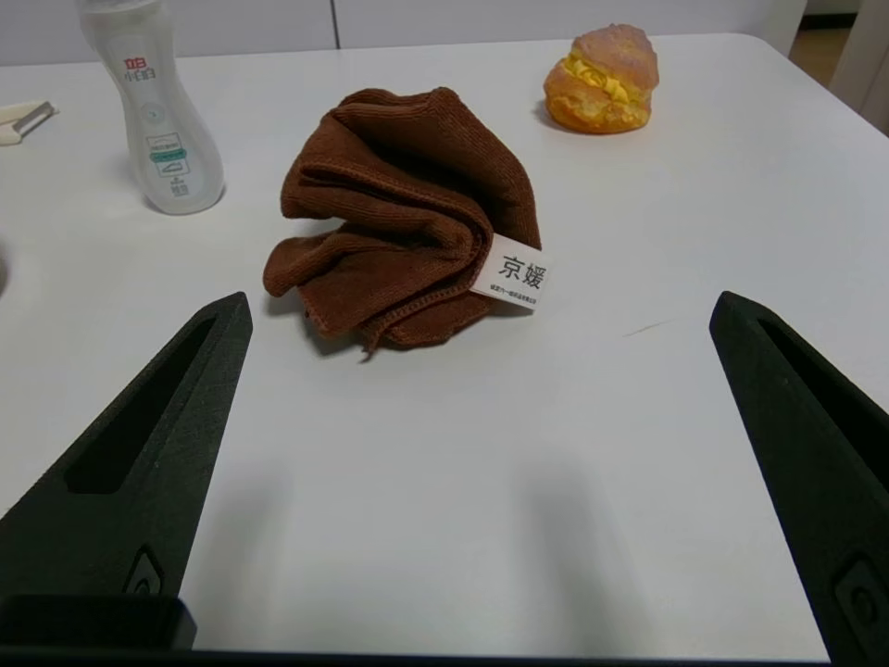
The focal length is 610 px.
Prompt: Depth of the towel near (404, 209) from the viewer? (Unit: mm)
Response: Around 245 mm.

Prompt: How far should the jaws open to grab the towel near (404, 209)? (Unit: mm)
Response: Around 90 mm.

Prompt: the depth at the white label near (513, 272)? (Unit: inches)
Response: Around 10.4 in.

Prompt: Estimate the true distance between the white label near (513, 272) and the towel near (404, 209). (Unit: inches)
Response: Around 2.2 in.

